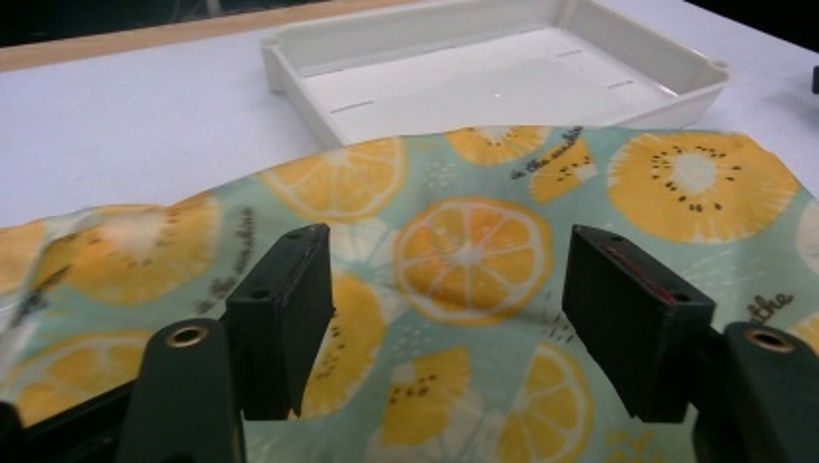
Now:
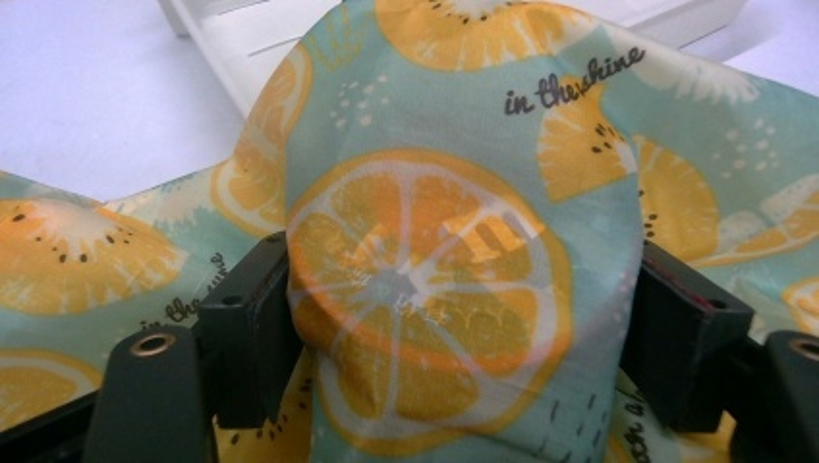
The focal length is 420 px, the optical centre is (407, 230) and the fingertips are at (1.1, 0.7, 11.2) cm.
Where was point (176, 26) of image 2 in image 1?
[274, 84]
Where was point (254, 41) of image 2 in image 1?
[333, 100]
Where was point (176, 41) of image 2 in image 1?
[270, 95]
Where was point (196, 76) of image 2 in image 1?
[288, 124]
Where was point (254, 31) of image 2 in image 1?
[333, 93]
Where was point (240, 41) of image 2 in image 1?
[324, 100]
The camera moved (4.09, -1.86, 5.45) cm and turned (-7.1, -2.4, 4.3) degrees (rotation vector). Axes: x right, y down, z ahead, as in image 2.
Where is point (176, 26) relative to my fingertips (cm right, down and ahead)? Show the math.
Match in image 1: (274, 84)
Lens distortion: small
Corrected for the turn = (274, 84) rotated by (7.1, 2.4, -4.3) degrees = (274, 36)
Shift in x = 274 - 176 = 98 px
Pixels from centre = 274 - 407 = -133 px
Depth = (focal length * move right - pixels from centre * move ahead) / shift = (420 * 4.09 - (-133) * 5.45) / 98 = (1717.8 - (-724.85)) / 98 = 2442.65 / 98 = 24.9 cm
Right of the camera ~ -13.9 cm
Down from the camera ~ -12.3 cm
From the fingertips = (right, down, depth) - fingertips = (-13.9, -12.3, 24.9) - (1.1, 0.7, 11.2) = (-15.0, -13.0, 13.7) cm
Between the fingers? no
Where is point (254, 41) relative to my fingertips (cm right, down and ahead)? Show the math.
Match in image 1: (333, 100)
Lens distortion: small
Corrected for the turn = (333, 100) rotated by (7.1, 2.4, -4.3) degrees = (336, 47)
Shift in x = 336 - 254 = 82 px
Pixels from centre = 336 - 407 = -71 px
Depth = (focal length * move right - pixels from centre * move ahead) / shift = (420 * 4.09 - (-71) * 5.45) / 82 = (1717.8 - (-386.95)) / 82 = 2104.75 / 82 = 25.7 cm
Right of the camera ~ -9.5 cm
Down from the camera ~ -11.7 cm
From the fingertips = (right, down, depth) - fingertips = (-9.5, -11.7, 25.7) - (1.1, 0.7, 11.2) = (-10.6, -12.4, 14.5) cm
Between the fingers? no
